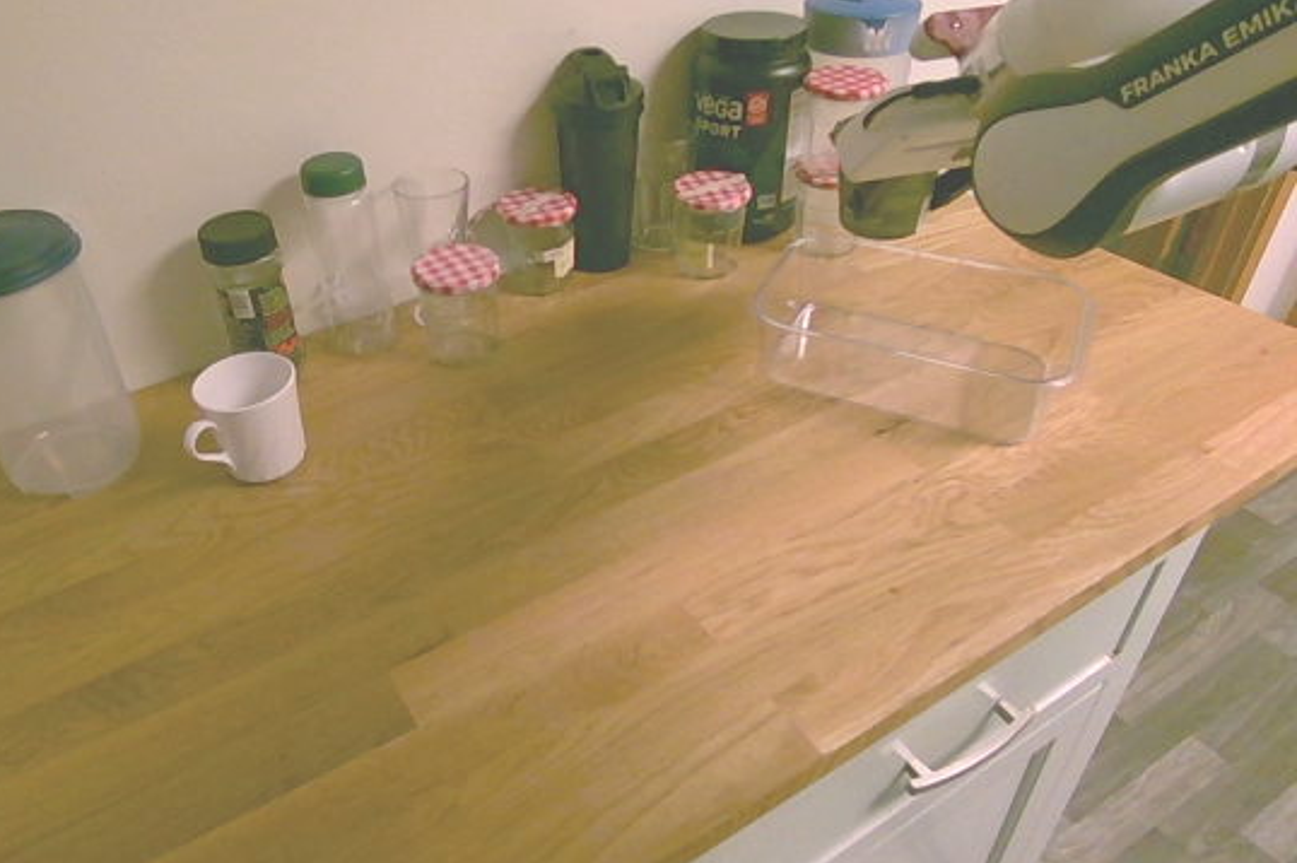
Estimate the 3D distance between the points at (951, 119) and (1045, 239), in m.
0.161
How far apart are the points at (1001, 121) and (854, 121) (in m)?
0.171
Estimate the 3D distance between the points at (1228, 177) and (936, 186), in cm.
31.1
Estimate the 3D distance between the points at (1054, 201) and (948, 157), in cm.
21.4
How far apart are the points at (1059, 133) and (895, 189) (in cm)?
26.7
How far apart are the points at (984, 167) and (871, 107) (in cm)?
15.1
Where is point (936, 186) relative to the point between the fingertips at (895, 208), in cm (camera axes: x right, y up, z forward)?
3.0, 1.6, -1.1
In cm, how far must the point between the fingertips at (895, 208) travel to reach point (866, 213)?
4.7
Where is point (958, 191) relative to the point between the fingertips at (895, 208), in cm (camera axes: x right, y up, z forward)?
3.7, 0.6, -3.6
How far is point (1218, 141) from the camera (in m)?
0.409
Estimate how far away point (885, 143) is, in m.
0.634
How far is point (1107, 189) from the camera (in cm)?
45.7
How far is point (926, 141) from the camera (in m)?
0.647
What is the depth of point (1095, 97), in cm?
44.8
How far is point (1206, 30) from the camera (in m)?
0.397
